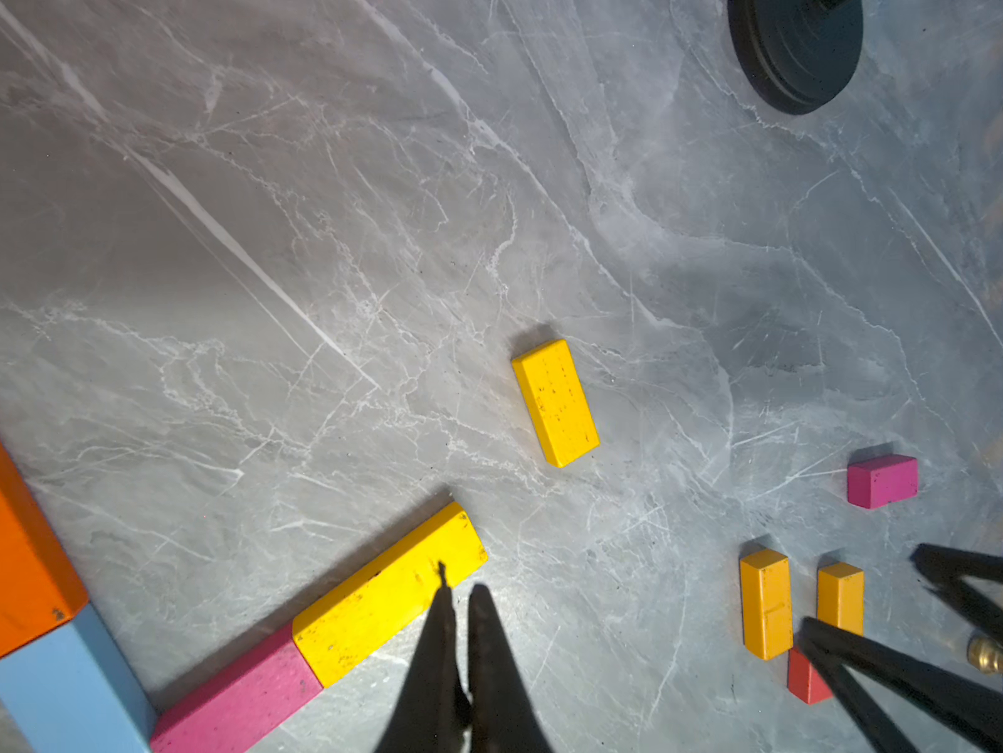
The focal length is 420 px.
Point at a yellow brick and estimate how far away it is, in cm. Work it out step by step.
Position in the image: (764, 568)
Endpoints: (742, 605), (791, 603)
Apparent size = √((791 - 742)² + (605 - 603)²) = 49 px
Physical size ≈ 3.3 cm
Depth = focal length × physical size / apparent size = 420 × 3.3 / 49 = 28.3 cm
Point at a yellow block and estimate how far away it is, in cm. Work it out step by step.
Position in the image: (342, 629)
Endpoints: (368, 564), (411, 622)
Apparent size = √((411 - 368)² + (622 - 564)²) = 72 px
Physical size ≈ 3.3 cm
Depth = focal length × physical size / apparent size = 420 × 3.3 / 72 = 19.2 cm
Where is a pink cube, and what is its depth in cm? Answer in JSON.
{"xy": [881, 482], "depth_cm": 32.2}
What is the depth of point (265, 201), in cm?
18.8
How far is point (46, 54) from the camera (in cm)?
16.2
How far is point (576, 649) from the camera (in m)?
0.250
